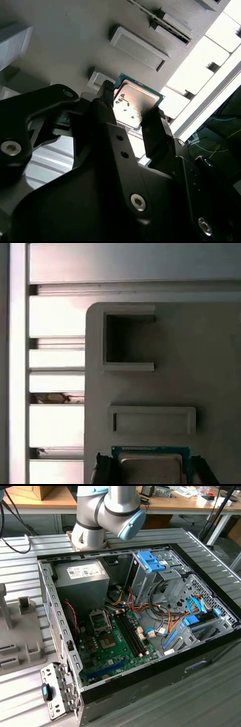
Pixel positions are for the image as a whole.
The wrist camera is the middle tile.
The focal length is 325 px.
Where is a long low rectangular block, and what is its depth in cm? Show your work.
Location: (152, 421)
Edges: (109, 419), (195, 421)
Size in the image = sqrt((195 - 109)**2 + (421 - 419)**2) = 86 px
True size ~ 5.6 cm
Depth = focal length * true size / size in the image = 325 * 5.6 / 86 = 21.2 cm
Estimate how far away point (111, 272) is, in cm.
23.7
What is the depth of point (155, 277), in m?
0.23
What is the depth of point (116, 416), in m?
0.22
